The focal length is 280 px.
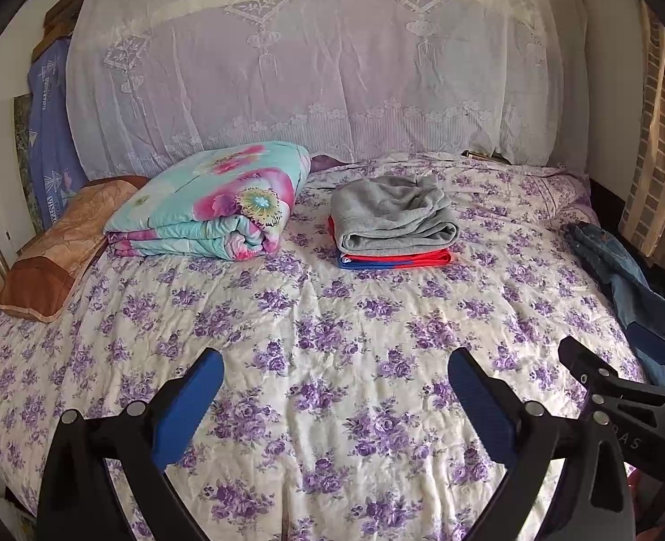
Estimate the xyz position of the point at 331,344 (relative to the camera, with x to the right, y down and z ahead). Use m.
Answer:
(-0.002, 0.098, 0.356)

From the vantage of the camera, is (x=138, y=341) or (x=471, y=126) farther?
(x=471, y=126)

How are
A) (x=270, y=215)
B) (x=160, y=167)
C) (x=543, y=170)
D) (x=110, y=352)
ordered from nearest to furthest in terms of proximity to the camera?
(x=110, y=352), (x=270, y=215), (x=543, y=170), (x=160, y=167)

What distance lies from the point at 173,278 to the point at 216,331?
6.82 inches

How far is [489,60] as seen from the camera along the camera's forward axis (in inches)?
20.14

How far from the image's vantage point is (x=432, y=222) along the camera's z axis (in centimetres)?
46.8

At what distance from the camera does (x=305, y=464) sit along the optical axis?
0.228 m

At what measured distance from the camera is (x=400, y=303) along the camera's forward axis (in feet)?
1.353

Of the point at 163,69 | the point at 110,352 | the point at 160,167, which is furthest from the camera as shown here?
the point at 160,167

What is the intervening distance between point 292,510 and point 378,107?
0.860 metres

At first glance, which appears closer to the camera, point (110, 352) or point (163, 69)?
point (110, 352)

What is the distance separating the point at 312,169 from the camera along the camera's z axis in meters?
0.805

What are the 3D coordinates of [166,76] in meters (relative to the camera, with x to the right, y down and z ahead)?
(-0.497, -0.580, 0.557)

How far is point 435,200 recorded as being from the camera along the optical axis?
0.471 m

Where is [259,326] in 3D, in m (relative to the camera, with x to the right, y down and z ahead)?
(-0.098, 0.076, 0.359)

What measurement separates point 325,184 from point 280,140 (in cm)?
20.0

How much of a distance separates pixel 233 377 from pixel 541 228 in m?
0.819

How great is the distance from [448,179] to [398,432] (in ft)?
2.106

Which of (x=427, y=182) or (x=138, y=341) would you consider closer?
(x=138, y=341)

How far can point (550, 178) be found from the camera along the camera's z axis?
652 mm

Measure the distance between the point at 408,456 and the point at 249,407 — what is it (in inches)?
6.98

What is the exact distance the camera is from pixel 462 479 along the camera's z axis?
19.7cm

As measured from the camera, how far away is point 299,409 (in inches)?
10.74
